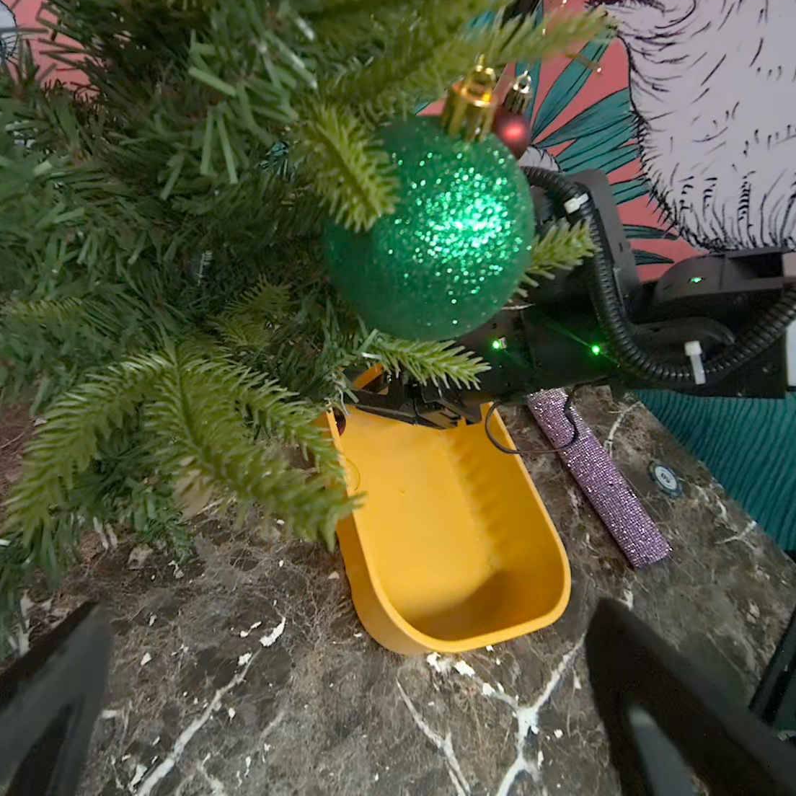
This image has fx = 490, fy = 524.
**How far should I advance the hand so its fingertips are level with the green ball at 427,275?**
Close to 49 millimeters.

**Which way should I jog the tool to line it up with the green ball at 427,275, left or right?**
Going by the photo, right.

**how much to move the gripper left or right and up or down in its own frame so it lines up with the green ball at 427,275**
It's 19 millimeters right and 51 millimeters up in the gripper's frame.

